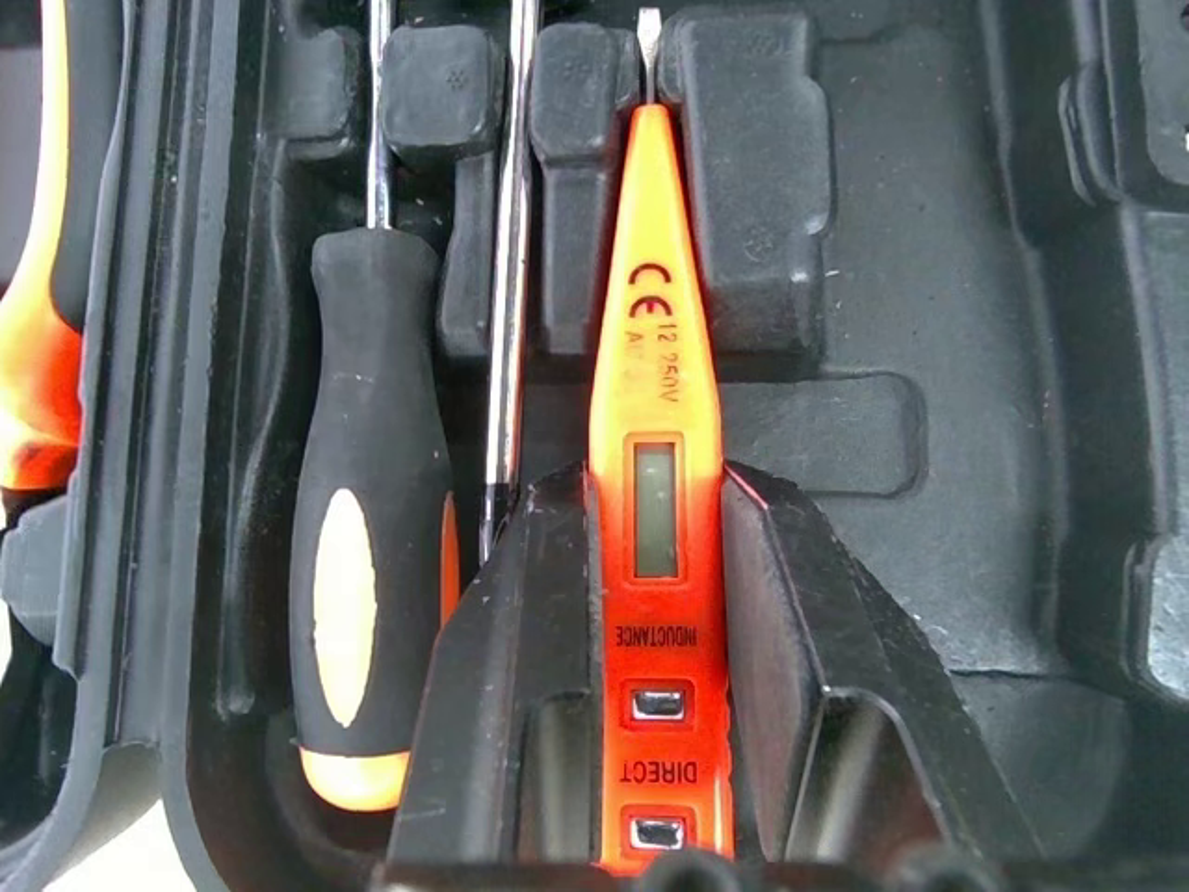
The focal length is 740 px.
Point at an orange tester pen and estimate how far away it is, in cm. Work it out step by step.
Position in the image: (654, 465)
Opposite edges: (590, 442), (719, 439)
Apparent size = √((719 − 590)² + (442 − 439)²) = 129 px
Physical size ≈ 1.6 cm
Distance = focal length × physical size ÷ apparent size = 740 × 1.6 ÷ 129 = 9.2 cm
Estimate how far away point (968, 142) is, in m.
0.110
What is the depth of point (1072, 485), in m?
0.102
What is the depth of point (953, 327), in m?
0.109
